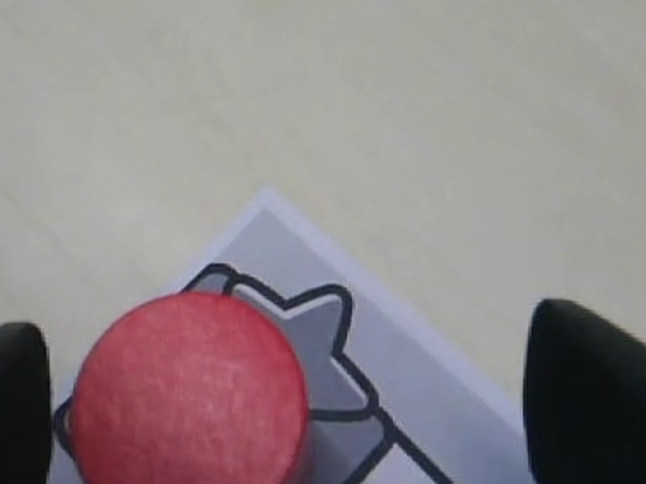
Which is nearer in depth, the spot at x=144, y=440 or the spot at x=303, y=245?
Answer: the spot at x=144, y=440
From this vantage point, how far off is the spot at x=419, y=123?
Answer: about 19.8 centimetres
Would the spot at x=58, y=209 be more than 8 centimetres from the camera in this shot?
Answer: yes
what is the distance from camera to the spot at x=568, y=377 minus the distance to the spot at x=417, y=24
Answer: about -10.1 centimetres
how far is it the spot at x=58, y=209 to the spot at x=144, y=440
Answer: about 8.8 centimetres
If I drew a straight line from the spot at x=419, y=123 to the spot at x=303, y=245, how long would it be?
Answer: about 4.1 centimetres
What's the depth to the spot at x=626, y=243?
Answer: about 18.8 centimetres
